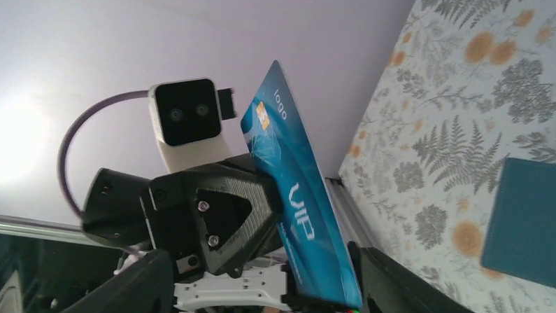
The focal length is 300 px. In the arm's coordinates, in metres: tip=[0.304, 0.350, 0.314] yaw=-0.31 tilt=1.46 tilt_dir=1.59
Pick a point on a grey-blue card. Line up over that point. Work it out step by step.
Grey-blue card: pixel (520, 248)
Spot straight below the gripper: (335, 273)
Error right in the image ≈ -0.081 m (as if seen from straight overhead; perspective puts the point's pixel right of the landing spot)
Error up in the image ≈ 0.090 m
Image right, in the arm's axes = (cos(yaw), sin(yaw)) = (cos(-0.31), sin(-0.31)) = (0.952, -0.305)
Image up, in the arm's axes = (-sin(yaw), cos(yaw)) = (0.305, 0.952)
Move = error right * image right + error up * image up = -0.081 * (0.952, -0.305) + 0.090 * (0.305, 0.952) = (-0.050, 0.110) m
New position = tip + move = (0.304, 0.350) + (-0.050, 0.110) = (0.254, 0.460) m
Length of the move = sqrt((-0.050)^2 + 0.110^2) = 0.121 m
Lined up already (within 0.02 m)? 0.121 >= 0.02, so no
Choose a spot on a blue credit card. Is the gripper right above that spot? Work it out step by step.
Blue credit card: pixel (273, 129)
Spot straight below the gripper: (335, 273)
Error right in the image ≈ 0.012 m (as if seen from straight overhead; perspective puts the point's pixel left of the landing spot)
Error up in the image ≈ 0.050 m
Image right, in the arm's axes = (cos(yaw), sin(yaw)) = (cos(-0.31), sin(-0.31)) = (0.952, -0.305)
Image up, in the arm's axes = (-sin(yaw), cos(yaw)) = (0.305, 0.952)
Move = error right * image right + error up * image up = 0.012 * (0.952, -0.305) + 0.050 * (0.305, 0.952) = (0.027, 0.044) m
New position = tip + move = (0.304, 0.350) + (0.027, 0.044) = (0.331, 0.394) m
Length of the move = sqrt(0.027^2 + 0.044^2) = 0.052 m
Lined up (within 0.02 m)? 0.052 >= 0.02, so no
